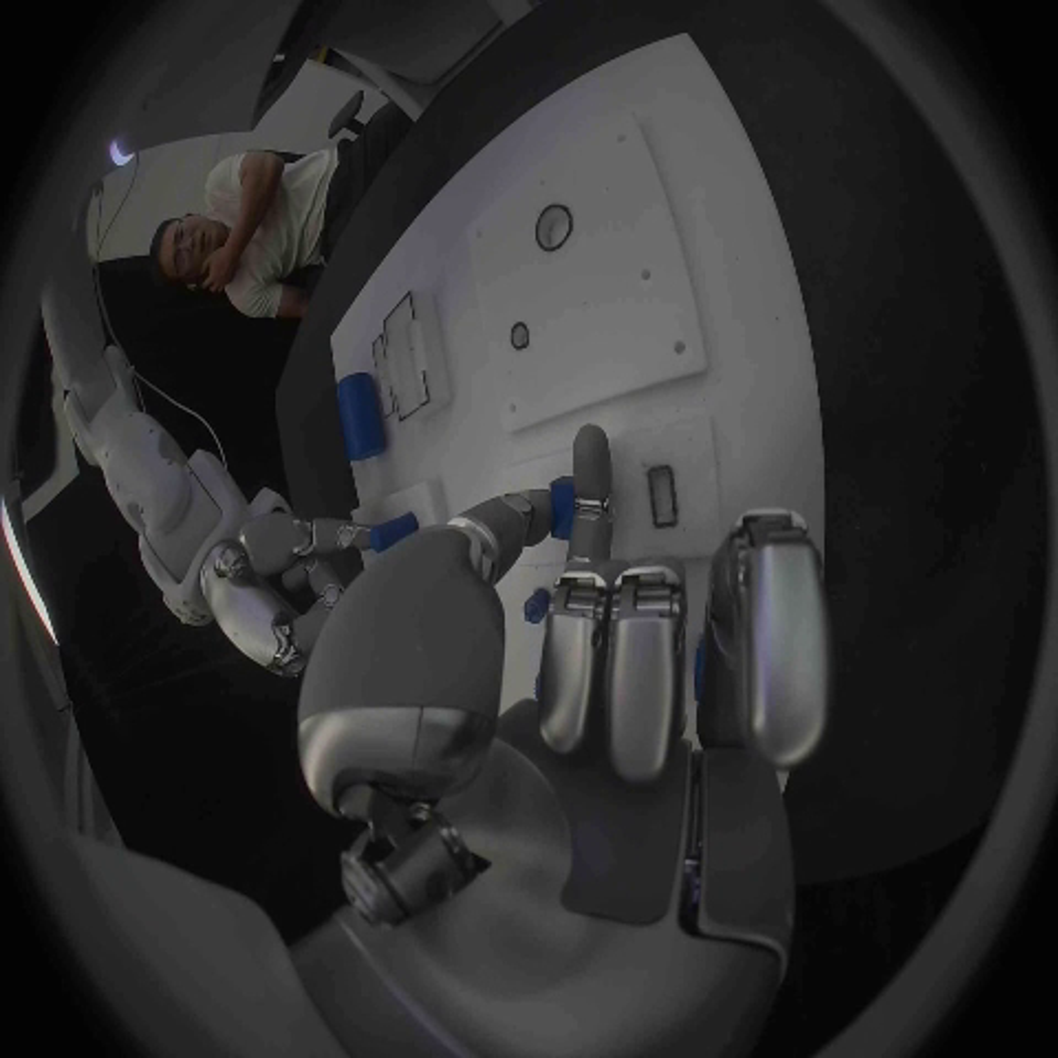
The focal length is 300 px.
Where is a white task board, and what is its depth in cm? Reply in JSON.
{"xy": [607, 314], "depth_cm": 12.0}
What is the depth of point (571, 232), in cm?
11.8
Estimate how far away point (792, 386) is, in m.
0.091
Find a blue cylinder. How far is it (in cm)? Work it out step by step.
Position in the image: (358, 395)
Edges: (354, 376), (367, 456)
Apparent size = √((367 - 354)² + (456 - 376)²) = 81 px
Actual size ≈ 5.6 cm
Distance = focal length × actual size / apparent size = 300 × 5.6 / 81 = 20.7 cm
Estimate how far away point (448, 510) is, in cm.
21.0
